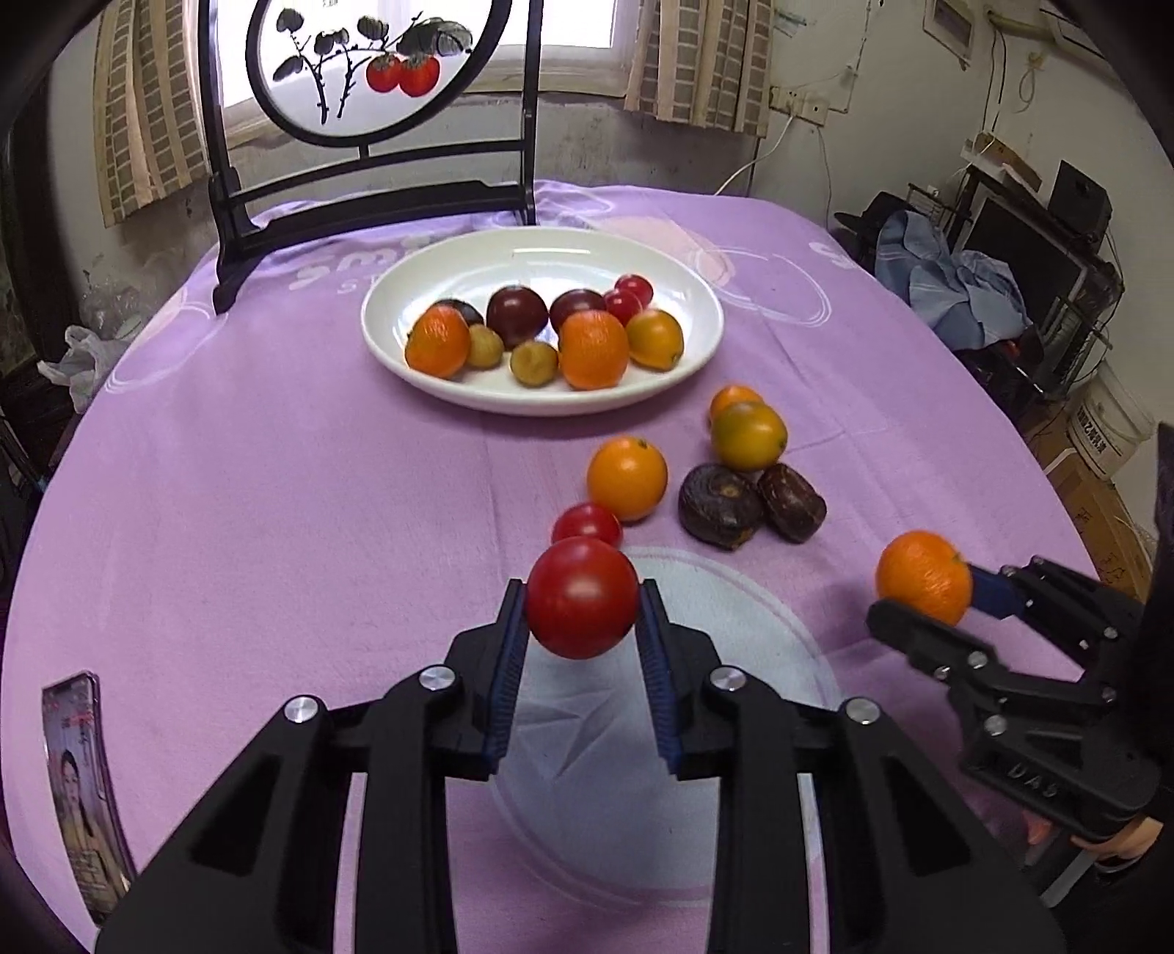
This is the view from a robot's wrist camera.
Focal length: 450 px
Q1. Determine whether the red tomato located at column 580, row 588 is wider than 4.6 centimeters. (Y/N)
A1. N.

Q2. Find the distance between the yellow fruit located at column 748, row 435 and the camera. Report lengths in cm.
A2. 20.8 centimeters.

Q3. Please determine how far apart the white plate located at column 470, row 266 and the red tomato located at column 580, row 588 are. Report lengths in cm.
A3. 33.7 centimeters.

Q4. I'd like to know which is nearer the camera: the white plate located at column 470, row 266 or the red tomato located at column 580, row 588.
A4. The red tomato.

